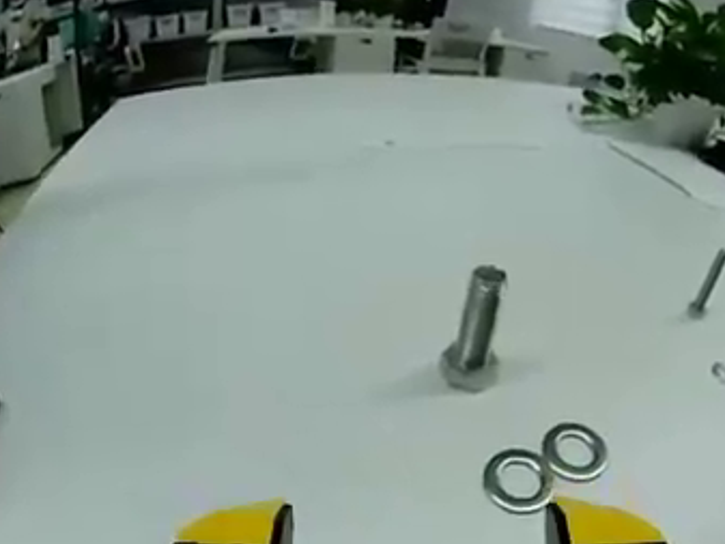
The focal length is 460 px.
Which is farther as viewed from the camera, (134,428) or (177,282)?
(177,282)

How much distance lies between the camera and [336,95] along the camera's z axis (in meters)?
0.858

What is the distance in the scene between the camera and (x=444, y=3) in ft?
11.458

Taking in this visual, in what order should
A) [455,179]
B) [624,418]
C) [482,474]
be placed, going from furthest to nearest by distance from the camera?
[455,179] > [624,418] > [482,474]

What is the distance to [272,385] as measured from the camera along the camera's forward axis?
247 mm

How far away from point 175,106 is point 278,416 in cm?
80.8

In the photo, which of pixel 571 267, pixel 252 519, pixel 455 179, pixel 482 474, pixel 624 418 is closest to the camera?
pixel 252 519

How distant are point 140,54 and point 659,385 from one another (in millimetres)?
5304

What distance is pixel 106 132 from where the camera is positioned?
710mm

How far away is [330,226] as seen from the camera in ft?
1.315

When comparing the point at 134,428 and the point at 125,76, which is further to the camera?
the point at 125,76

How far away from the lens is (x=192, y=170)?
52.0 cm

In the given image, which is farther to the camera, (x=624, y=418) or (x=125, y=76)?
(x=125, y=76)

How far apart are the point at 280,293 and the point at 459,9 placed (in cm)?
499.9

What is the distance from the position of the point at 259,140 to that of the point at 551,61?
362.6 cm

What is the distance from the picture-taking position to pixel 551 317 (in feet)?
0.984

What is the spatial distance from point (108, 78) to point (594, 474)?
486.0cm

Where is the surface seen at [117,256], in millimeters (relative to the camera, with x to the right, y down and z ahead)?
(-216, -16, 359)

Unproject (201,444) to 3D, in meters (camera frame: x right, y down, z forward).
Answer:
(-0.085, 0.086, 0.212)

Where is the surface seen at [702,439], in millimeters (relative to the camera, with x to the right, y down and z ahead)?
(201, 98, 202)

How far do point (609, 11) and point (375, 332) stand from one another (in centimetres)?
383.6

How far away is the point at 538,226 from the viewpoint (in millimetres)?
414

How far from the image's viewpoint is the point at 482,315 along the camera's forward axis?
0.736 ft
